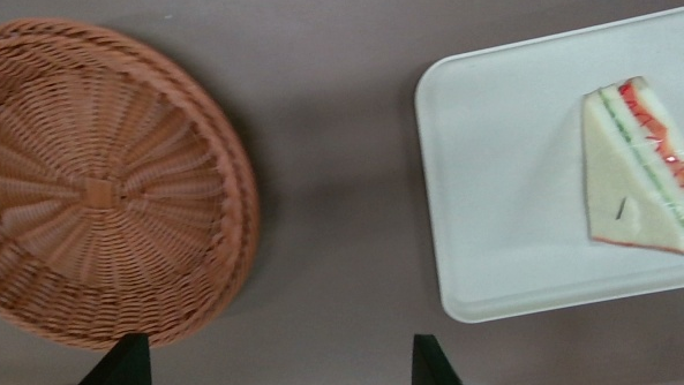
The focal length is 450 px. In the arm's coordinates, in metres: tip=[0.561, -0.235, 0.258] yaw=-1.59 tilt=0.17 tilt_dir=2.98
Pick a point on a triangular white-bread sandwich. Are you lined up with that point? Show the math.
Triangular white-bread sandwich: pixel (638, 187)
Where the gripper would land: (309, 162)
Error right in the image ~ 0.263 m
Error up in the image ~ -0.006 m
Image right, in the arm's axes = (cos(yaw), sin(yaw)) = (cos(-1.59), sin(-1.59)) = (-0.019, -1.000)
Image up, in the arm's axes = (-sin(yaw), cos(yaw)) = (1.000, -0.019)
Move = error right * image right + error up * image up = 0.263 * (-0.019, -1.000) + (-0.006) * (1.000, -0.019) = (-0.011, -0.263) m
Target = tip + move = (0.561, -0.235) + (-0.011, -0.263) = (0.550, -0.498) m
Length of the move = sqrt((-0.011)**2 + (-0.263)**2) = 0.263 m
Lined up (within 0.02 m)? 0.263 >= 0.02, so no
